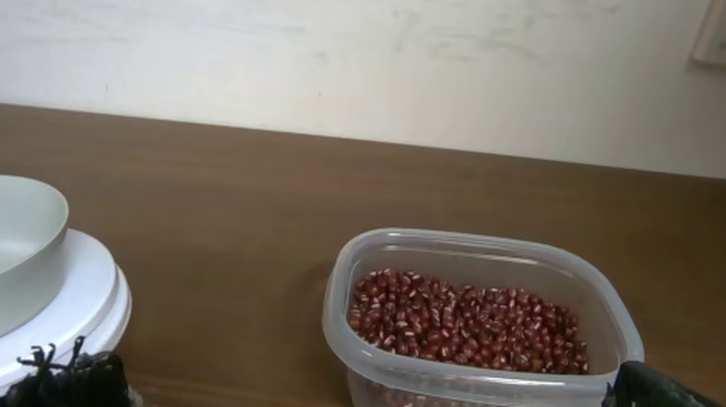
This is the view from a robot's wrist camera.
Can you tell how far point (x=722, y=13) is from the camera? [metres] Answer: about 0.518 m
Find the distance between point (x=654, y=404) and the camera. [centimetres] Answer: about 8.0 cm
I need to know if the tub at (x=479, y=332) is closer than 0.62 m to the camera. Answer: yes
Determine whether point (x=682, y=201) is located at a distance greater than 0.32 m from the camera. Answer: yes
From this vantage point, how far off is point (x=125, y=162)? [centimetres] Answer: about 52.6 cm
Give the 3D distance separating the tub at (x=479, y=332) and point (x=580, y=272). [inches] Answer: about 3.0 in
